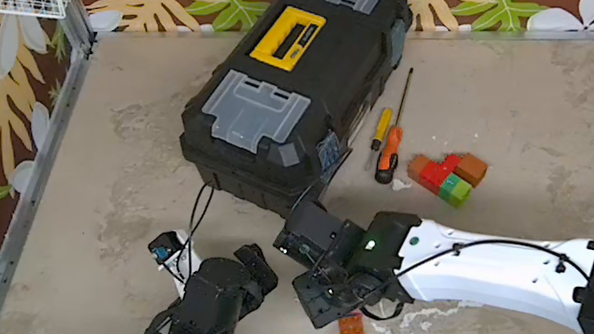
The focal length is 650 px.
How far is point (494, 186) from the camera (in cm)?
103.4
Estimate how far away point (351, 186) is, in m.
1.020
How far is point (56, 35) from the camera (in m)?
1.191
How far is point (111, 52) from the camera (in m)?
1.233
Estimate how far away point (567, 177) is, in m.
1.038
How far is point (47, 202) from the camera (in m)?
1.012
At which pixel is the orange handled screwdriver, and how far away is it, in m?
(391, 145), 1.056 m
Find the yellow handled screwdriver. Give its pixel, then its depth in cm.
(385, 120), 109.2 cm
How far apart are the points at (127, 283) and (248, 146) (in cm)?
27.9
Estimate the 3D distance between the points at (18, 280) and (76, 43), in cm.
48.9
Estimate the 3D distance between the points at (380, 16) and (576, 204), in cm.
42.4
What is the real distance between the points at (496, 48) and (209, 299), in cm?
74.7
